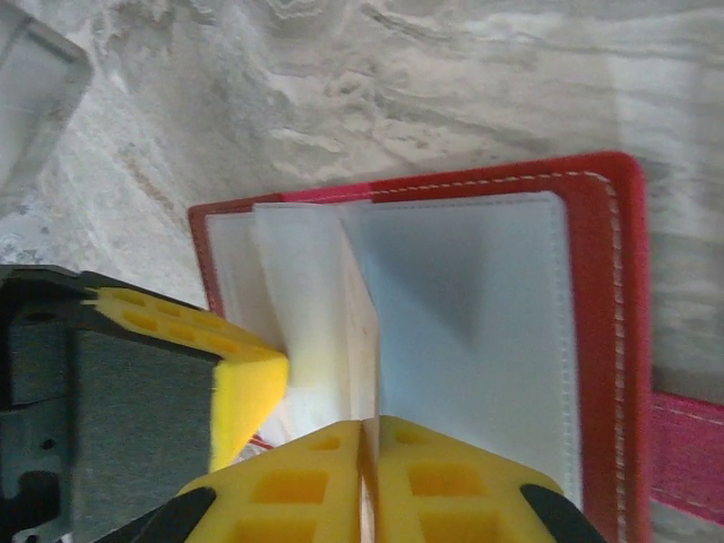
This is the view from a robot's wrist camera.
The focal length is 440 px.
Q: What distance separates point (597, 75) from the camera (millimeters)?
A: Somewhere near 71 mm.
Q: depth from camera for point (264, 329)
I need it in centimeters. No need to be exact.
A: 16 cm or so.
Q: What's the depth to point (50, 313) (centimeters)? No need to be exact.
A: About 11 cm.
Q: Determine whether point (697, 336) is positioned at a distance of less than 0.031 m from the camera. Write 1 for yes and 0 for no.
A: 0
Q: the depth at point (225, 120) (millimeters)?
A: I'd estimate 157 mm.
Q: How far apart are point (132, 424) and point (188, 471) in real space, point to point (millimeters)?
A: The distance is about 22 mm.
